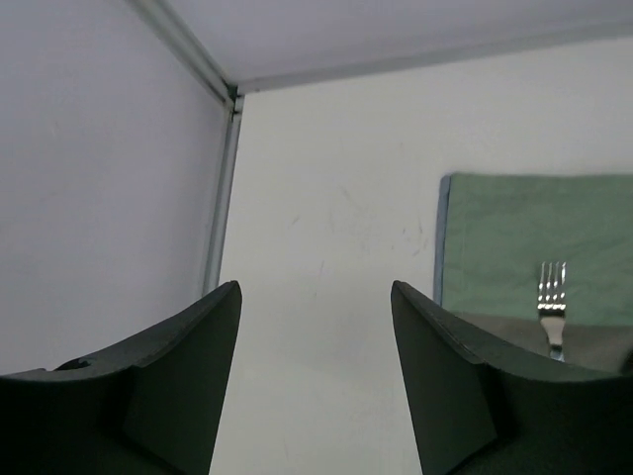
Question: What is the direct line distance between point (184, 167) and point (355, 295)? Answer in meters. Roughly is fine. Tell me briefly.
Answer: Point (355, 295) lies at a distance from point (184, 167) of about 0.31 meters.

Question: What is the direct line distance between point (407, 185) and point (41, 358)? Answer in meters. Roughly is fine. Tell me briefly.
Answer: Point (41, 358) lies at a distance from point (407, 185) of about 0.43 meters.

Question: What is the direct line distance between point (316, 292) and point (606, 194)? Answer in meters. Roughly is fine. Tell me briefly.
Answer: Point (606, 194) lies at a distance from point (316, 292) of about 0.33 meters.

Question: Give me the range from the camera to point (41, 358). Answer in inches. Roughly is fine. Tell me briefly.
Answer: The depth of point (41, 358) is 14 inches.

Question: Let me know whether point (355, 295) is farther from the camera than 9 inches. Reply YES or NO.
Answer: YES

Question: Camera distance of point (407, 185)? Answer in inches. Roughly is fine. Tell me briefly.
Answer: The z-distance from the camera to point (407, 185) is 19 inches.

